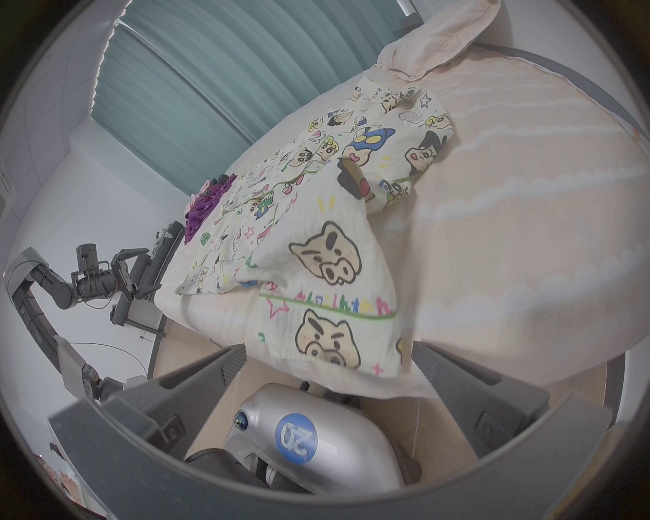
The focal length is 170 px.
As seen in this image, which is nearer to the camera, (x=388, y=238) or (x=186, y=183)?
(x=388, y=238)

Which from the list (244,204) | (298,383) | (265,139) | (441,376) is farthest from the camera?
(265,139)

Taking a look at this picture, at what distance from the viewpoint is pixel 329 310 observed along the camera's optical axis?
0.381ft

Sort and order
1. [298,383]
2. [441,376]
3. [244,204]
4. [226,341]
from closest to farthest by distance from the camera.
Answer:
[441,376] < [226,341] < [244,204] < [298,383]

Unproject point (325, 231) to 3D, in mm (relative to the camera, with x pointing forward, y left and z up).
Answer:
(102, 0, 17)

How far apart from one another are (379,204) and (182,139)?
8.192ft

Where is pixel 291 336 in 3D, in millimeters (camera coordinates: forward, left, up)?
(133, 27, -61)

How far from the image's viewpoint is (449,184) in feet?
0.401

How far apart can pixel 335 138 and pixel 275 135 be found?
2.505ft

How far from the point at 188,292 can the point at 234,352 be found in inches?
15.93

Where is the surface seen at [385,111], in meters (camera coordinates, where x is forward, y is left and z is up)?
(0.205, -0.091, 0.224)

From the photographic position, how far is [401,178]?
0.463 feet

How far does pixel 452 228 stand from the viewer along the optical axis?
0.108 m

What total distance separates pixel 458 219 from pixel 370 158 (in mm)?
92

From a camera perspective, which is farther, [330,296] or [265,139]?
[265,139]

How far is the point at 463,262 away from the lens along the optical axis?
0.093 m

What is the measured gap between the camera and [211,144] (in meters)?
1.503

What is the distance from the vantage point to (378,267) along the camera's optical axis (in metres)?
0.094

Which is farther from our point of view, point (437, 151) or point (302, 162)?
point (302, 162)

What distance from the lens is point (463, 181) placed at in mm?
115

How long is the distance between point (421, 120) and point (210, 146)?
223.6cm

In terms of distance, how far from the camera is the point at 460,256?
96 millimetres

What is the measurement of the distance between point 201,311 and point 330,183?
0.324 meters
